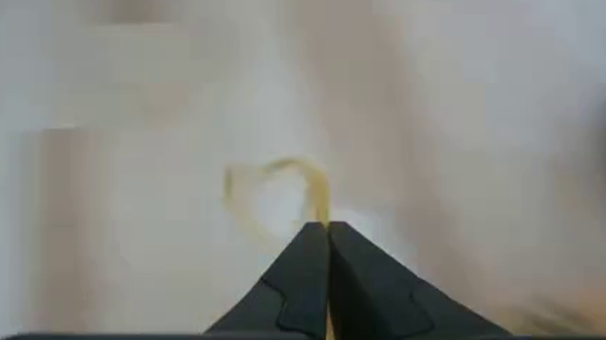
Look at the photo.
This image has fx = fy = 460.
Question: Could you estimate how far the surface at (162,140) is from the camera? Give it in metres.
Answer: roughly 0.278 metres

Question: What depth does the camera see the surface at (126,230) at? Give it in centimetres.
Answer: roughly 25.5 centimetres

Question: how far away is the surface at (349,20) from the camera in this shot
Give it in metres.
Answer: roughly 0.339 metres

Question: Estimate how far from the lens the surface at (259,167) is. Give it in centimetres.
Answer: roughly 28.5 centimetres

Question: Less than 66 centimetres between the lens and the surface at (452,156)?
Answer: yes

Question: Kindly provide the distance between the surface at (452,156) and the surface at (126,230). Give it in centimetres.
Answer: roughly 21.4 centimetres

